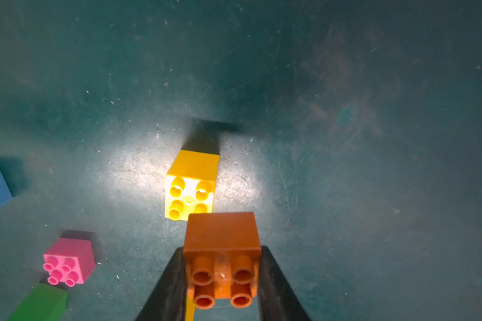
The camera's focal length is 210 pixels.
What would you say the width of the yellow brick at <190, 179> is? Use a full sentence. The estimated width of the yellow brick at <190, 179> is 3.2 centimetres.
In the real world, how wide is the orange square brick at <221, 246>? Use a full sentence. The orange square brick at <221, 246> has a width of 3.0 centimetres.
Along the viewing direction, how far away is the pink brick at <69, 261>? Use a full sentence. The camera is separated from the pink brick at <69, 261> by 18.9 centimetres.
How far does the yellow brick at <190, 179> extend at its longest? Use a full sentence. Tip to tip, the yellow brick at <190, 179> measures about 4.8 centimetres.
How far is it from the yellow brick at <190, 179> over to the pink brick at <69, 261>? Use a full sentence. The pink brick at <69, 261> lies at a distance from the yellow brick at <190, 179> of about 15.4 centimetres.
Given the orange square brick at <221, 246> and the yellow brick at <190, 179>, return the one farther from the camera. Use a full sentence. Depth comparison of the orange square brick at <221, 246> and the yellow brick at <190, 179>: the farther is the yellow brick.
